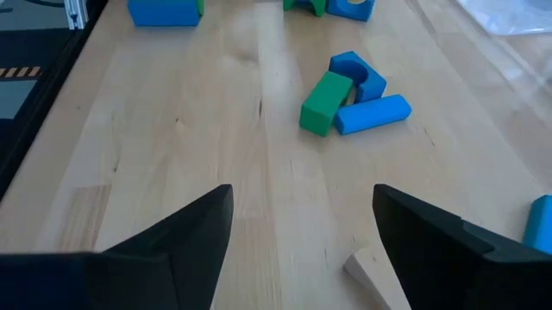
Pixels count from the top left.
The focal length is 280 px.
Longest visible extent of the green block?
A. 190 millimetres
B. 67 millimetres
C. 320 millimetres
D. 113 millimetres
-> B
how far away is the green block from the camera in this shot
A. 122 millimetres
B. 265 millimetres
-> B
